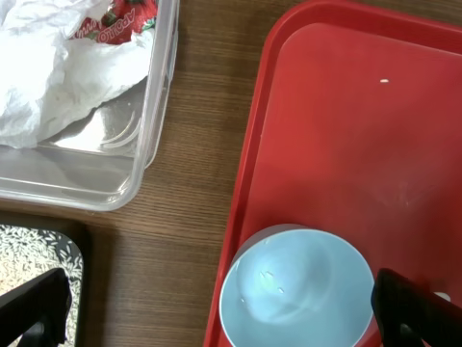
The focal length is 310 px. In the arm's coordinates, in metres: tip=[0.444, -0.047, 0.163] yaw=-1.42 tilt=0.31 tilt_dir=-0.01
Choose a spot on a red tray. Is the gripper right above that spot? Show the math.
Red tray: pixel (387, 159)
Where the gripper would land: (212, 185)
Gap right in the image ≈ 0.149 m
Gap up in the image ≈ 0.023 m
Image right, in the arm's axes = (cos(yaw), sin(yaw)) = (cos(-1.42), sin(-1.42)) = (0.150, -0.989)
Image up, in the arm's axes = (-sin(yaw), cos(yaw)) = (0.989, 0.150)
Move = gap right × image right + gap up × image up = 0.149 × (0.150, -0.989) + 0.023 × (0.989, 0.150) = (0.045, -0.144) m
New position = tip + move = (0.444, -0.047) + (0.045, -0.144) = (0.489, -0.191) m
Distance to move = √(0.045² + (-0.144)²) = 0.151 m
Lined up (within 0.02 m)? 0.151 ≥ 0.02, so no
